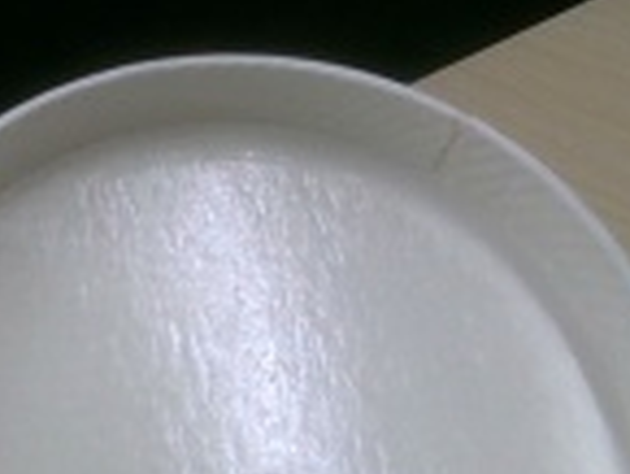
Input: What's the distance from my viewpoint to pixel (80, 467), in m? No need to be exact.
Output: 0.07
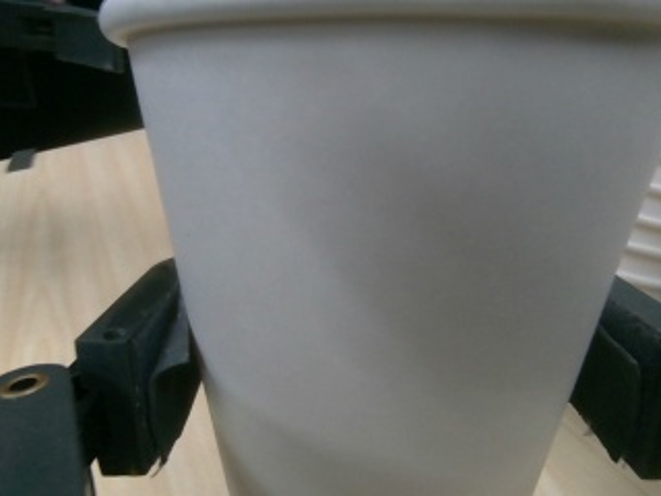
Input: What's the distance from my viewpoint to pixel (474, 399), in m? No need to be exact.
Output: 0.06
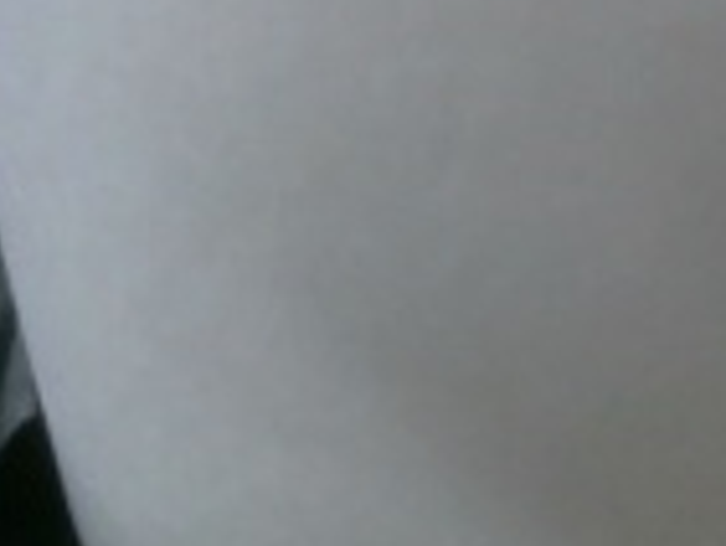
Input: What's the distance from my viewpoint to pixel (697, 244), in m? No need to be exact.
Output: 0.04
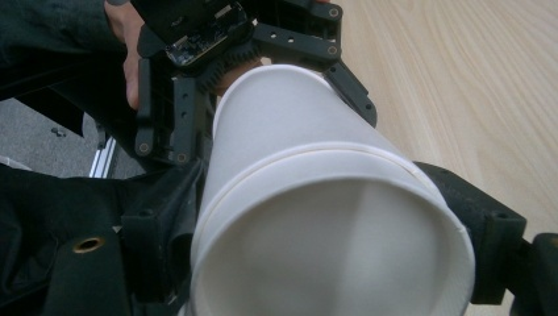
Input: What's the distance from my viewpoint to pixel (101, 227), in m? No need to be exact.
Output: 0.34
